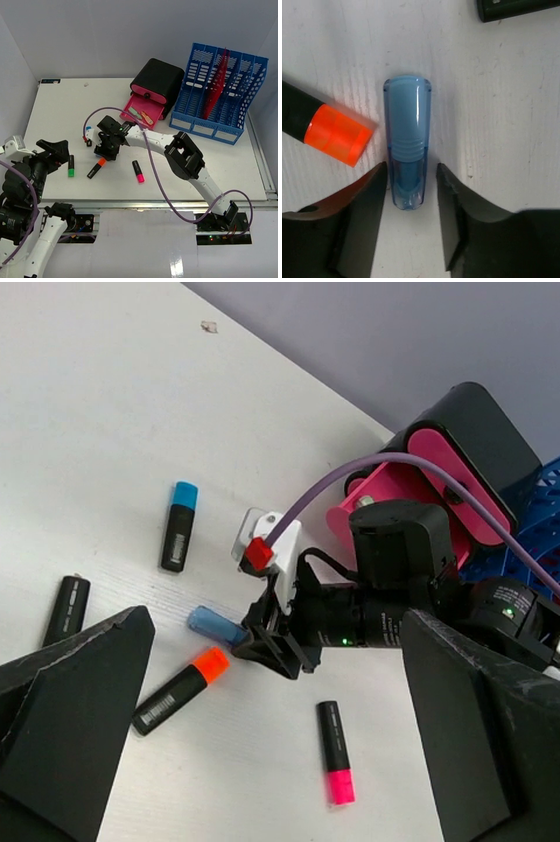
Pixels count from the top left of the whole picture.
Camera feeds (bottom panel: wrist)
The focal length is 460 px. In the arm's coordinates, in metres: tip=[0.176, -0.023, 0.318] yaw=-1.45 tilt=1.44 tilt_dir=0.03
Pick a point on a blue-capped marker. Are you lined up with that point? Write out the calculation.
Blue-capped marker: at (177, 524)
Spot straight below the gripper: (67, 743)
Offset right in the picture ≈ 0.053 m
Offset up in the picture ≈ 0.223 m
Picture right, in the arm's axes = (cos(yaw), sin(yaw)) = (cos(-1.45), sin(-1.45)) = (0.121, -0.993)
Picture up, in the arm's axes = (-sin(yaw), cos(yaw)) = (0.993, 0.121)
Move = offset right × picture right + offset up × picture up = 0.053 × (0.121, -0.993) + 0.223 × (0.993, 0.121) = (0.228, -0.026) m
Target = tip + move = (0.176, -0.023) + (0.228, -0.026) = (0.404, -0.049) m
Length of the move = √(0.228² + (-0.026)²) = 0.229 m
Lined up (within 0.02 m)? 0.229 ≥ 0.02, so no
